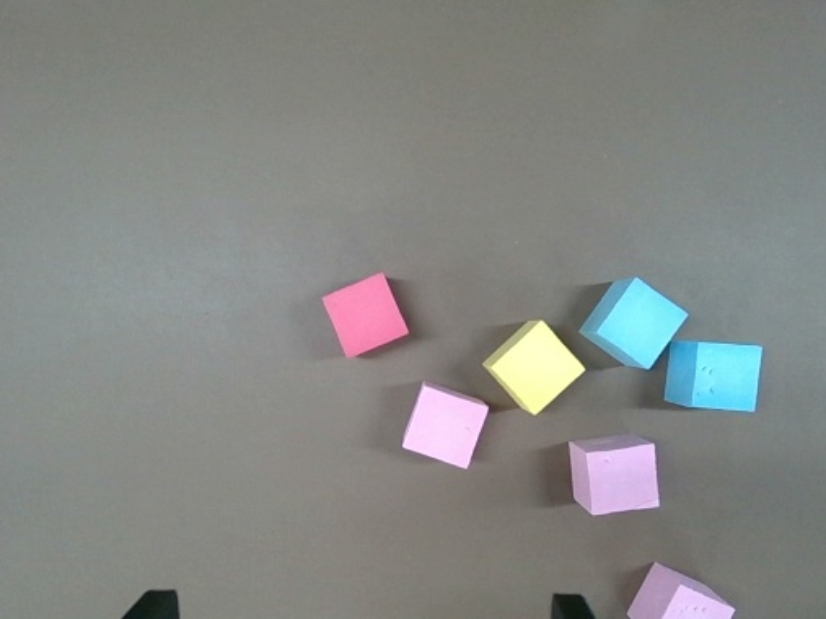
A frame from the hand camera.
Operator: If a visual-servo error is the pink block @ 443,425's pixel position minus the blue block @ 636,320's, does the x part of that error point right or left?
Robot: left
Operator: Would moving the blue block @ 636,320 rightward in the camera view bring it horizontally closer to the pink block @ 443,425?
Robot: no
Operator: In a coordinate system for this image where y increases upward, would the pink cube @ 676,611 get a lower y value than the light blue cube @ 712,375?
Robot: yes
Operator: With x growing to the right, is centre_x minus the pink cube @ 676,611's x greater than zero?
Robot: no
